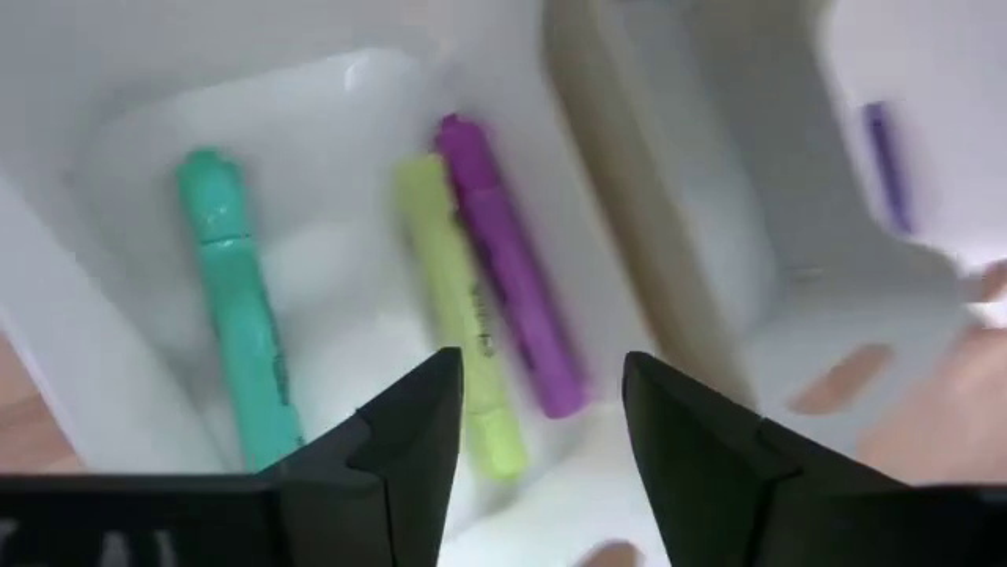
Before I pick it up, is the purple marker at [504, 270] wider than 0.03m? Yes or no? No.
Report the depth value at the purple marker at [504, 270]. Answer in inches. Around 7.5in.
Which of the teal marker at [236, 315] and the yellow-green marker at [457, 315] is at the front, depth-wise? The teal marker.
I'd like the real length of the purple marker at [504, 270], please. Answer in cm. Around 11.9cm.
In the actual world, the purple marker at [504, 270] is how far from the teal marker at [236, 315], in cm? Around 9.0cm.
